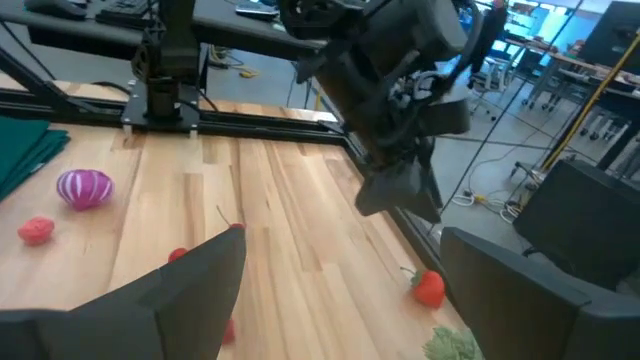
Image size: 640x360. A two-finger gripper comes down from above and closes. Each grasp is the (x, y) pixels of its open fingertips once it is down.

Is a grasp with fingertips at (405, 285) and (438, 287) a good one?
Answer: Yes

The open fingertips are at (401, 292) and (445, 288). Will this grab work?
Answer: Yes

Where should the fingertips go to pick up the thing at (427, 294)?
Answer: [[398, 291], [454, 298]]

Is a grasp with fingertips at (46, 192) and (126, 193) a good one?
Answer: Yes

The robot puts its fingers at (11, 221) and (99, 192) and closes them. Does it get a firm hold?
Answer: No

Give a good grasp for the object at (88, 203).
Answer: [[46, 197], [123, 195]]

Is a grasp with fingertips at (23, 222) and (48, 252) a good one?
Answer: Yes

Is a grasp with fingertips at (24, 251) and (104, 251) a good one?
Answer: No

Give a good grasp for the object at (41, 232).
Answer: [[6, 243], [67, 228]]

